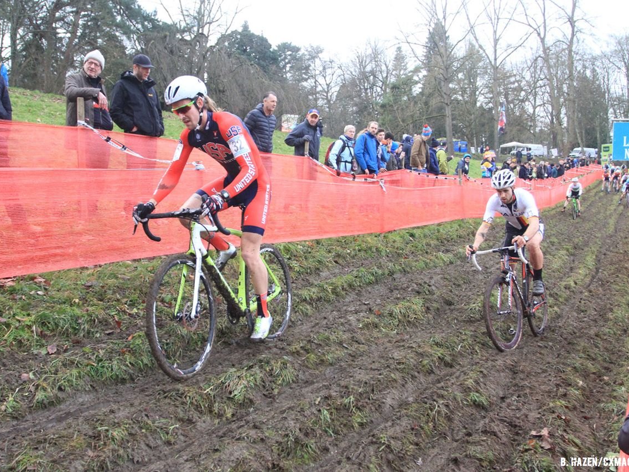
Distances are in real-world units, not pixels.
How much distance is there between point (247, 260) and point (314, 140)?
639 cm

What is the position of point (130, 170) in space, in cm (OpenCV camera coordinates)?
(-222, -80, 640)

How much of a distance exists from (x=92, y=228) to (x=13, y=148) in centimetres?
141

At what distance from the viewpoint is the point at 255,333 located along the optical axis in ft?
17.3

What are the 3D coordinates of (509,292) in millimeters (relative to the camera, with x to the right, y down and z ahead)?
(2471, 714, 6547)

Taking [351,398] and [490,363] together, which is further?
[490,363]

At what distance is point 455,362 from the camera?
19.2ft

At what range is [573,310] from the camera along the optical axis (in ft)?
28.4

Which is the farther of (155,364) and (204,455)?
(155,364)

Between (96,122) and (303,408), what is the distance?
16.4 feet

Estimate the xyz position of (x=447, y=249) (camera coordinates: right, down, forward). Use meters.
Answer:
(2.91, 0.30, 11.37)

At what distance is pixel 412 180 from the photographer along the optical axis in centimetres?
1342

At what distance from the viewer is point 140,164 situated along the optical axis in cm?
746

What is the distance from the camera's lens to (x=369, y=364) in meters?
5.42

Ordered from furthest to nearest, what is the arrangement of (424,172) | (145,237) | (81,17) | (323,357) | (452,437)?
1. (81,17)
2. (424,172)
3. (145,237)
4. (323,357)
5. (452,437)

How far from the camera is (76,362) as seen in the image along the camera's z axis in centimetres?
451

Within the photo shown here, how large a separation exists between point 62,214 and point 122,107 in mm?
2389

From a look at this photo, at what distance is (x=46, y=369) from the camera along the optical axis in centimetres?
435

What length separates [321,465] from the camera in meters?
3.79

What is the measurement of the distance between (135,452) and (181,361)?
1317mm

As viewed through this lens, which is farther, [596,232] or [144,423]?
[596,232]

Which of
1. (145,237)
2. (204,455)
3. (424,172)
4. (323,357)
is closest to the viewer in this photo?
(204,455)

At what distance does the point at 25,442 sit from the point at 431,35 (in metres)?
28.8
